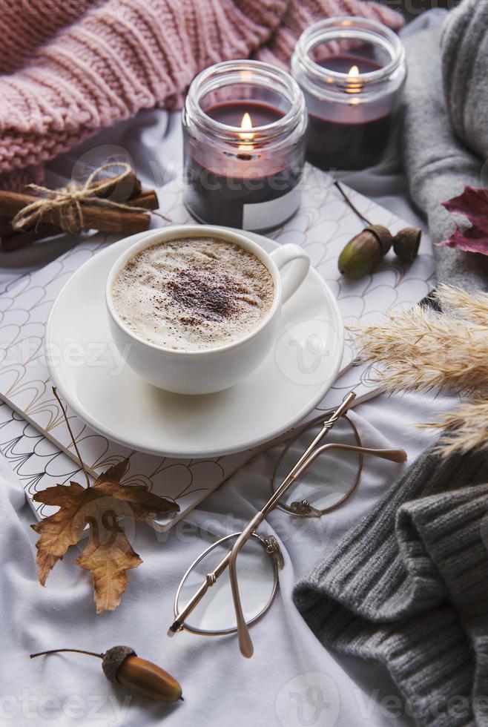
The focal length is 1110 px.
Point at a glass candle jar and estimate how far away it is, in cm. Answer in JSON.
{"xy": [243, 146], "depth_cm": 63.2}
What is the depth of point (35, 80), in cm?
68.7
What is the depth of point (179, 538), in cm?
54.3
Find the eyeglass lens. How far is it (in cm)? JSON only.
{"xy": [221, 590], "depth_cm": 52.1}
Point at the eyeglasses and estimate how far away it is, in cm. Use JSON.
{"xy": [259, 556], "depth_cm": 53.5}
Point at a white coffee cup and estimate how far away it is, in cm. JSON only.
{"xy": [218, 357], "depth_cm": 52.5}
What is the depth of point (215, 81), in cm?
66.9
